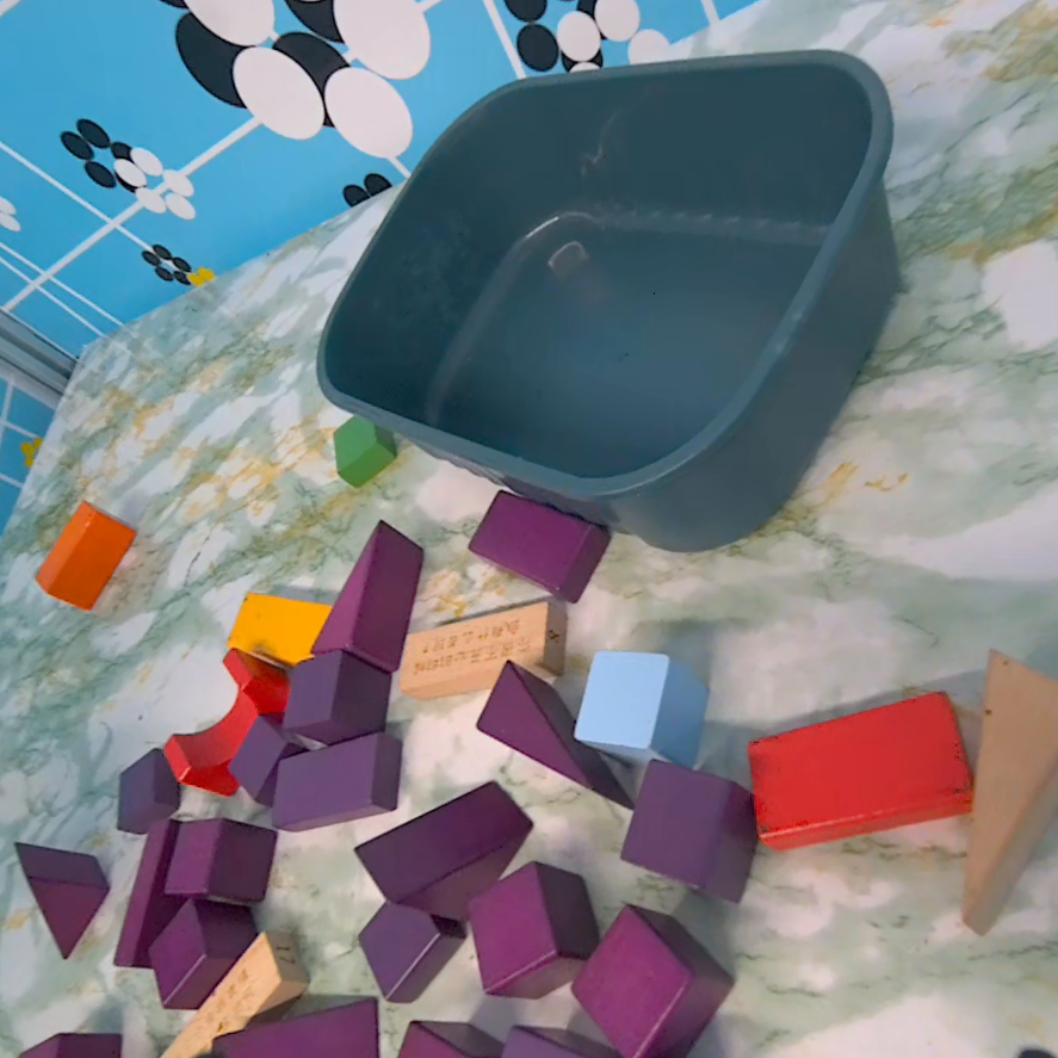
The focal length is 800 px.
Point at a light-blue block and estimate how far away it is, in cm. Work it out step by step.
Location: (644, 694)
Opposite edges: (584, 695), (704, 717)
Apparent size = √((704 − 584)² + (717 − 695)²) = 122 px
Actual size ≈ 4.1 cm
Depth = focal length × actual size ÷ apparent size = 800 × 4.1 ÷ 122 = 26.9 cm
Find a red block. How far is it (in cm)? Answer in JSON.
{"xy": [859, 773], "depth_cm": 22.8}
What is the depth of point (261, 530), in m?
0.45
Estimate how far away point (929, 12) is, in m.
0.34
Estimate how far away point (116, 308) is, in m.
0.69
